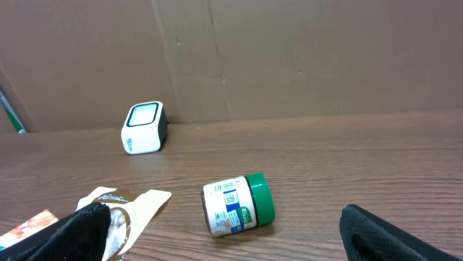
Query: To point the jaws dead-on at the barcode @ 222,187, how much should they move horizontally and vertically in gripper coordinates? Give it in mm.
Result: left: 10mm, then down: 118mm
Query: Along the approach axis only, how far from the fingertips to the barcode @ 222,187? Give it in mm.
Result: 167mm
